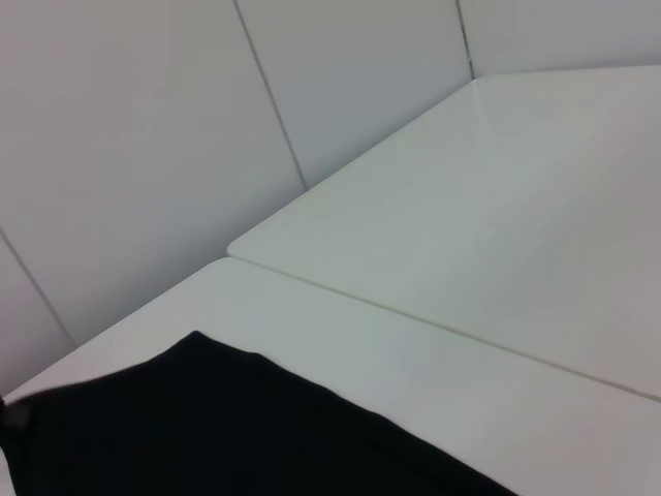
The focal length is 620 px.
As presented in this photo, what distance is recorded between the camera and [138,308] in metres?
0.84

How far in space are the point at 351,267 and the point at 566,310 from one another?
0.25 m

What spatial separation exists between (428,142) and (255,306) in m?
0.41

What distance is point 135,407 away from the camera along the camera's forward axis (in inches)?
23.23

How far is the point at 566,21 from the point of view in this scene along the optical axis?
938 millimetres

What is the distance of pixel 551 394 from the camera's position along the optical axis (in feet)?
1.45

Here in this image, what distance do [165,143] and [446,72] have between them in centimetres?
51.2

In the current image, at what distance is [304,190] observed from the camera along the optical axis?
3.152 feet

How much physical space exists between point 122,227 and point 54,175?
0.342 feet

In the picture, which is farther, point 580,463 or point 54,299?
point 54,299

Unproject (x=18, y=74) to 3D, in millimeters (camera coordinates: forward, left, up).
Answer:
(698, 352, 193)

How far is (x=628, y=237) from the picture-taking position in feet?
1.87

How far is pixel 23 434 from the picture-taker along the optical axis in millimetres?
614

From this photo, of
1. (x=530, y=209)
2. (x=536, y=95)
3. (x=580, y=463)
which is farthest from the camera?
(x=536, y=95)

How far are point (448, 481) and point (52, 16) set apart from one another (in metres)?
0.64

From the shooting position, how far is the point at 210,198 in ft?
2.85

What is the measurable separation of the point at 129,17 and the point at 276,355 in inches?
17.78

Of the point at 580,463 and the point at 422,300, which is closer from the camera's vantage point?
the point at 580,463

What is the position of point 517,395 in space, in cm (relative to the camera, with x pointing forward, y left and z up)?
(45.0, -12.9, -10.4)

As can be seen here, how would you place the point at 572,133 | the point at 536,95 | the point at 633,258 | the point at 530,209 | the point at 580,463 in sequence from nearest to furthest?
the point at 580,463 → the point at 633,258 → the point at 530,209 → the point at 572,133 → the point at 536,95

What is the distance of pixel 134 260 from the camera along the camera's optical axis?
0.83 meters

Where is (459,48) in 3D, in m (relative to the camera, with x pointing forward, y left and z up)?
(1.075, -0.209, 0.345)

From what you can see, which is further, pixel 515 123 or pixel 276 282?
pixel 515 123
